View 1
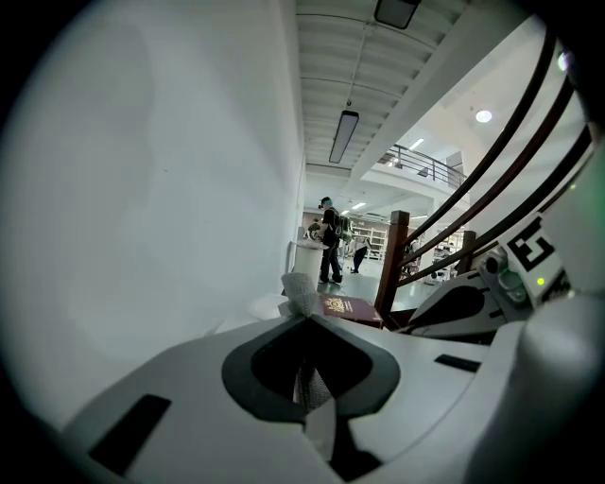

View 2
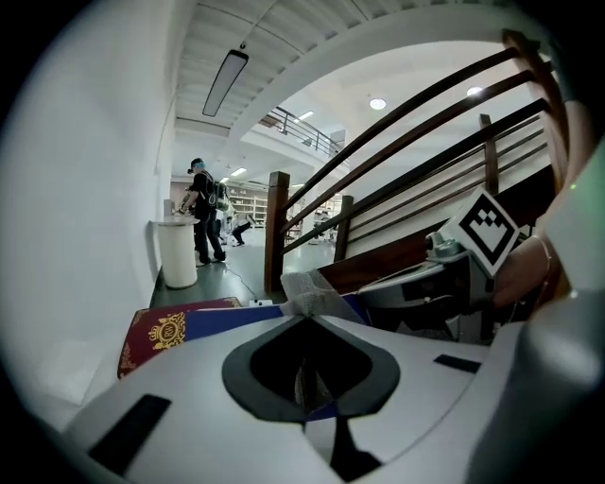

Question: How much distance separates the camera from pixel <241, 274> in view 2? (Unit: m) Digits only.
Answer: 1.93

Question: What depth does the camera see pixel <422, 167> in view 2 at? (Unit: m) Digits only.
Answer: 0.54

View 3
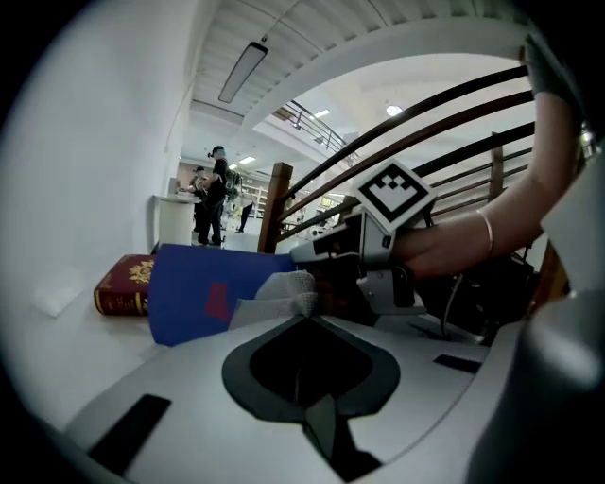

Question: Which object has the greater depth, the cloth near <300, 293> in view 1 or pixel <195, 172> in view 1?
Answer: pixel <195, 172> in view 1

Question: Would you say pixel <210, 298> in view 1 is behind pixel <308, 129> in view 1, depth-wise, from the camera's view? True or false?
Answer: false

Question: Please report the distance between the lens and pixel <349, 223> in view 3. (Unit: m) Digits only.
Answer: 0.15

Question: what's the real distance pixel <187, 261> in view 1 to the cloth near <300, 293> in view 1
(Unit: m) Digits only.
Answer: 0.33

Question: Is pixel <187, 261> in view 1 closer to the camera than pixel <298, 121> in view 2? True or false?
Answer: true

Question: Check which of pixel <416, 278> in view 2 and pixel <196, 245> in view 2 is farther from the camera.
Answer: pixel <196, 245> in view 2

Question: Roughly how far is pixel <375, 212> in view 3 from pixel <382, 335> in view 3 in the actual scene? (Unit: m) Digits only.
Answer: 0.10

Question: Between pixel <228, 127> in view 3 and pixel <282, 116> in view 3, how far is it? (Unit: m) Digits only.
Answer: 1.45

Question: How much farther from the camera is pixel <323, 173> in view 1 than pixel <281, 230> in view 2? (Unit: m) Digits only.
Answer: 2.03

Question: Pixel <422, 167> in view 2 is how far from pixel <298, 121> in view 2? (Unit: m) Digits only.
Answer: 4.59

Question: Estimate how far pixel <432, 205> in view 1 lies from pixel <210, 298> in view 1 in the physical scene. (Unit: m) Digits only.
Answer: 4.96

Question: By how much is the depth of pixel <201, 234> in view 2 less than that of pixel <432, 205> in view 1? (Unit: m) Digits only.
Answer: 1.31

